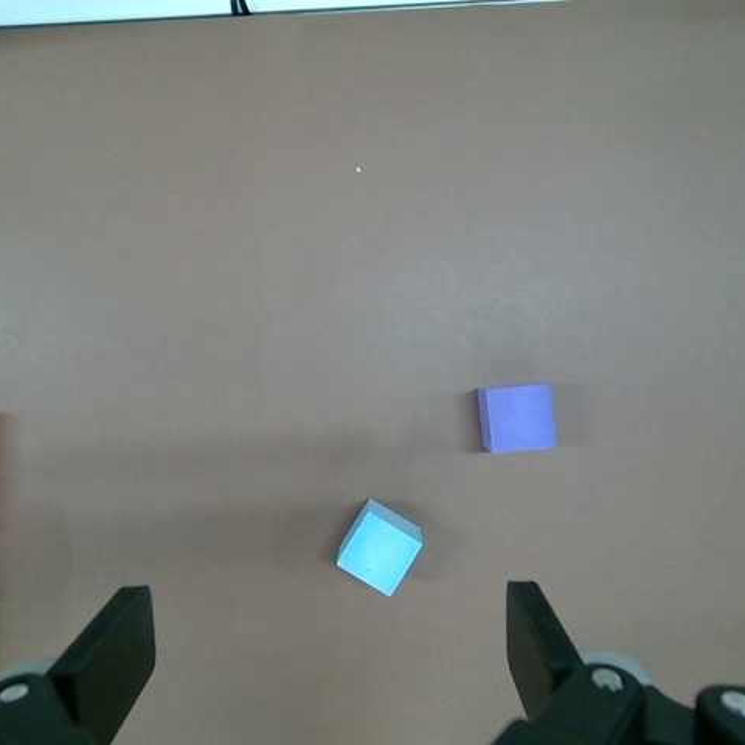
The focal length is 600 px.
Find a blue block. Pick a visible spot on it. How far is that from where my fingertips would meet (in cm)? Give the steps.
Where the fingertips would meet: at (330, 593), depth: about 16.4 cm
Blue block: at (516, 412), depth: about 55.2 cm
Forward = object depth - fingertip depth = 55.2 - 16.4 = 38.8 cm
Right of the fingertips: about 14.5 cm
Down from the fingertips: about -2.6 cm
Distance = sqrt(forward^2 + right^2 + down^2) = sqrt(38.8^2 + 14.5^2 + (-2.6)^2) = 41.5 cm
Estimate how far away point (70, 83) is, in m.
0.620
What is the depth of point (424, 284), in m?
0.613
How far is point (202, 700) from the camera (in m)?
0.625
